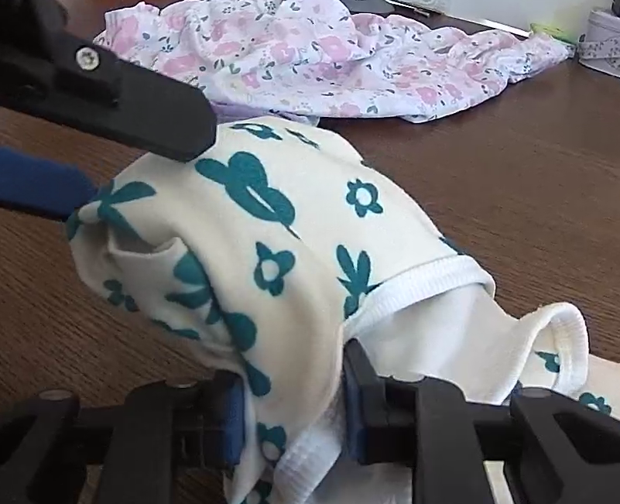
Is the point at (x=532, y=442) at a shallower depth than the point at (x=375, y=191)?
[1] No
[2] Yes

[2]

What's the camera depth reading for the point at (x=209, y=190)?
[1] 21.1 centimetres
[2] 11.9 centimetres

[2]

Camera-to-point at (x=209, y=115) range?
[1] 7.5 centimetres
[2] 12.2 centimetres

[2]

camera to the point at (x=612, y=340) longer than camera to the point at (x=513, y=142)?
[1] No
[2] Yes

[1]

